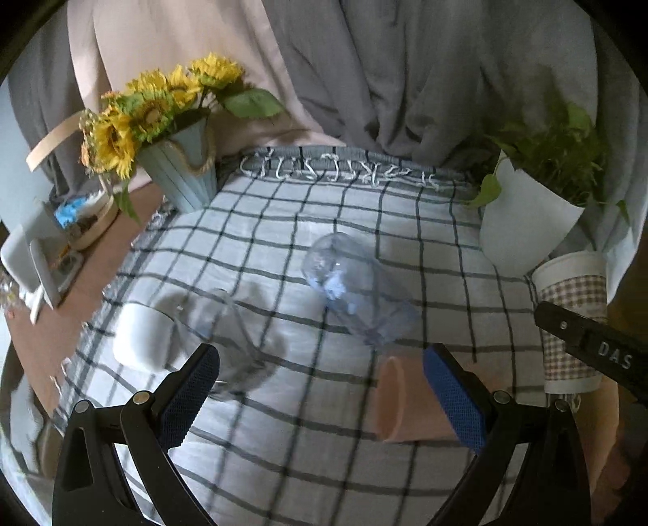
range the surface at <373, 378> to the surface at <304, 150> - 16 inches
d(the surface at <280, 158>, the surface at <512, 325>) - 18 inches
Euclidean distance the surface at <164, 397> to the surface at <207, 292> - 10 inches
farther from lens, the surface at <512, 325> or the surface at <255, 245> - The surface at <255, 245>
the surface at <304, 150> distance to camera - 17 inches
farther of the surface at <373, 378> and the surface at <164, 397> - The surface at <373, 378>
